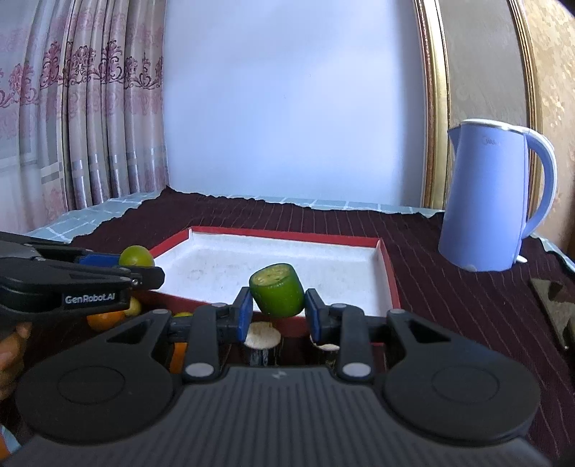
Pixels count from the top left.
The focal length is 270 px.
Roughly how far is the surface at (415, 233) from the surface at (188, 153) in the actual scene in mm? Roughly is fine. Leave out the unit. 1102
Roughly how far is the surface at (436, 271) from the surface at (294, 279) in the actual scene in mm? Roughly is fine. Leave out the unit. 299
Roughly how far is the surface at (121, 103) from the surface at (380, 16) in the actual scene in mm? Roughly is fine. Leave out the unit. 1143
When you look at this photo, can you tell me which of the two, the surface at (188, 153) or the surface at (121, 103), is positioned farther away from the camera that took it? surface at (188, 153)
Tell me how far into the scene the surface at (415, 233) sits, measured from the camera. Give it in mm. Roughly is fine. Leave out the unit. 484
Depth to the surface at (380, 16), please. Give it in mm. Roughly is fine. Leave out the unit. 679
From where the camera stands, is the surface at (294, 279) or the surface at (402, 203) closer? surface at (294, 279)
